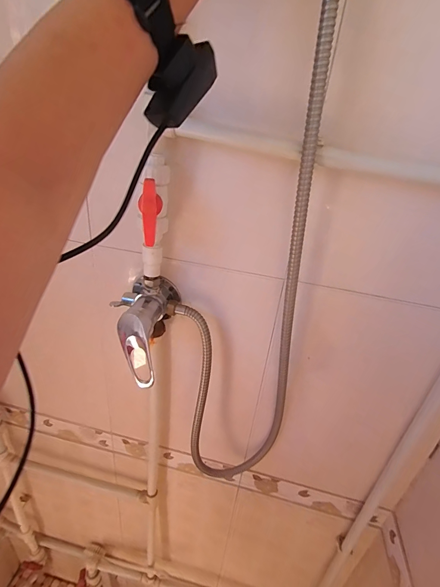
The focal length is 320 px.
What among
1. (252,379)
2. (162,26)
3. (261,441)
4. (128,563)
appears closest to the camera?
(162,26)

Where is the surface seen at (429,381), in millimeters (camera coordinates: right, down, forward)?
(312, 130, 476)

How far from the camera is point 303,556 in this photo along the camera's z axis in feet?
2.55

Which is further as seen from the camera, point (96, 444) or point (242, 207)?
point (96, 444)

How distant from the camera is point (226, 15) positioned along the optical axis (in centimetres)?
33.3

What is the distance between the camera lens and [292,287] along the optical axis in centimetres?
41.7

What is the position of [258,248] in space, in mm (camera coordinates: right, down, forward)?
(54, -64, 454)

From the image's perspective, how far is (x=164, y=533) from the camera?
34.73 inches

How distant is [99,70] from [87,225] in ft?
1.05

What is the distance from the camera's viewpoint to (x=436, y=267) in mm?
418

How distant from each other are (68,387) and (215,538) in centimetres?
57.1

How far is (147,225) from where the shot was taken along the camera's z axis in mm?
399

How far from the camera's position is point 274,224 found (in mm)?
436

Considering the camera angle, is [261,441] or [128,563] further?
[128,563]

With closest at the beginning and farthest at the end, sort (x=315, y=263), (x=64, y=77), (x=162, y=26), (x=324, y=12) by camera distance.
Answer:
(x=64, y=77), (x=162, y=26), (x=324, y=12), (x=315, y=263)

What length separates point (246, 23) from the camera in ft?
1.11

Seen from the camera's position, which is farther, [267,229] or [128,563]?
[128,563]

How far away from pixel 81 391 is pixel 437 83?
2.575 ft

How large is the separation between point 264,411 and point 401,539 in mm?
347

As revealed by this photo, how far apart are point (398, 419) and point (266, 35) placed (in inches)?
22.48

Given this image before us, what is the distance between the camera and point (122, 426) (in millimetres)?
718

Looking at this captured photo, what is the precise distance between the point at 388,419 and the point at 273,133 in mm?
483

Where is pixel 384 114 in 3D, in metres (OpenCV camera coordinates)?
(0.187, -0.203, 0.364)
